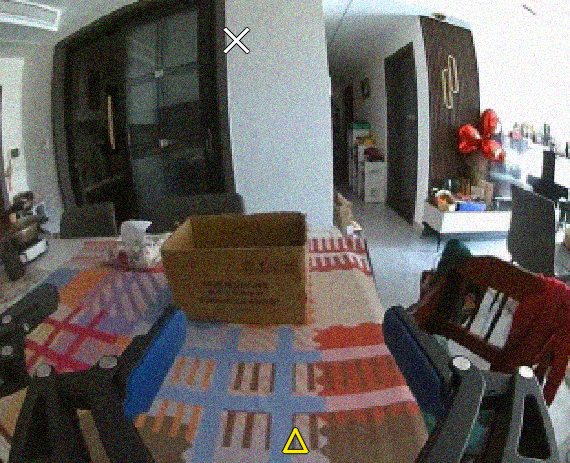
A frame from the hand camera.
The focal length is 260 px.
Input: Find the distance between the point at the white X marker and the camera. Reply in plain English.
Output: The estimated depth of the point at the white X marker from the camera is 1251 mm.
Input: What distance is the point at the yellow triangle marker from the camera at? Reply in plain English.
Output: Looking through the camera, the point at the yellow triangle marker is about 229 mm away.
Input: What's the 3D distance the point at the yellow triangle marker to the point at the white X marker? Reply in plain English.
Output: The straight-line distance between the point at the yellow triangle marker and the point at the white X marker is 1746 mm.
